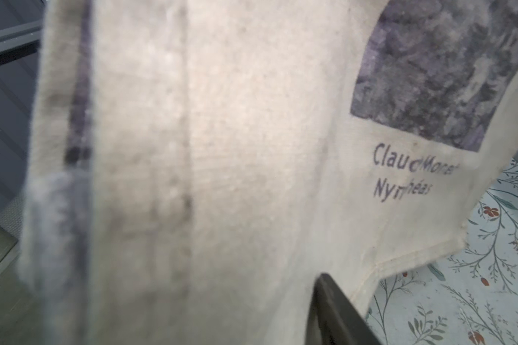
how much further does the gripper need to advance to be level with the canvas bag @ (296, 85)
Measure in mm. Roughly 7 millimeters
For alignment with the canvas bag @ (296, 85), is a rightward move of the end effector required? Yes
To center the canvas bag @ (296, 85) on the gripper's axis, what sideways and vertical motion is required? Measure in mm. 12 millimeters to the right, 70 millimeters up
